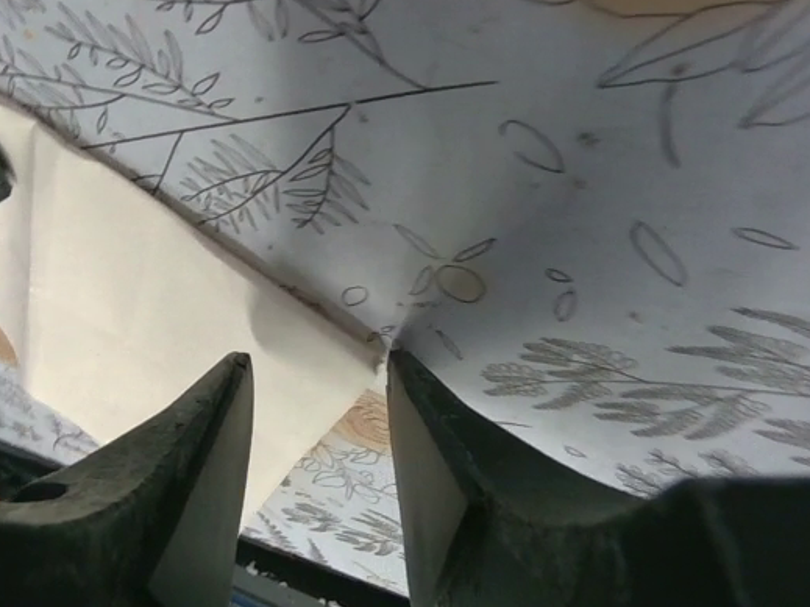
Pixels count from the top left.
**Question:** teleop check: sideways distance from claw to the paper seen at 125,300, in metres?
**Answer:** 0.055 to the left

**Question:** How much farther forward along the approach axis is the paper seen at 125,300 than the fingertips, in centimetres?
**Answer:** 3.7

